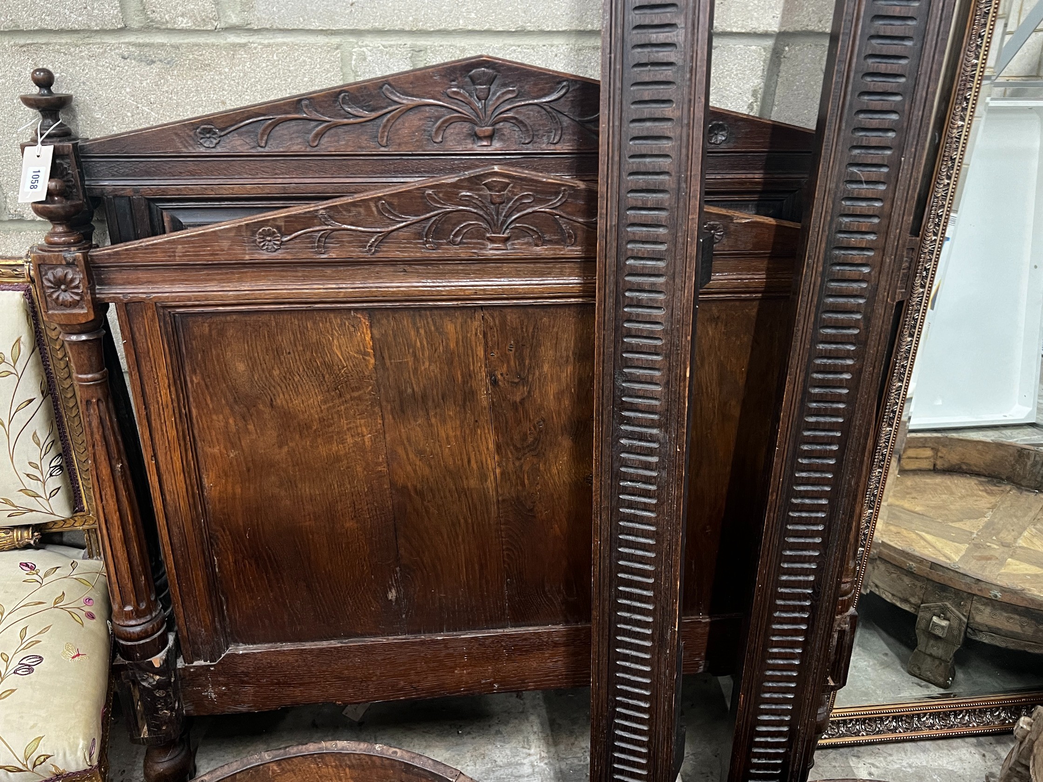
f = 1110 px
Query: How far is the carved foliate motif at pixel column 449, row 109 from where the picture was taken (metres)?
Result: 1.84 meters
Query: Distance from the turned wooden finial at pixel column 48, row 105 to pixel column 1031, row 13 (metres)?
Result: 1.59 meters
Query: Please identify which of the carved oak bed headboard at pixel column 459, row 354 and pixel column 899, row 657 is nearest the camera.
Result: the carved oak bed headboard at pixel column 459, row 354
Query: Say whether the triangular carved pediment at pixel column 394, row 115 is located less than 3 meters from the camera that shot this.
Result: yes
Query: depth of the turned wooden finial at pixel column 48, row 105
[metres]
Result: 1.81 meters
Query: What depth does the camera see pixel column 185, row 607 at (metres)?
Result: 1.91 meters
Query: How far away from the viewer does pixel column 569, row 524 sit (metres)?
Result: 1.93 meters
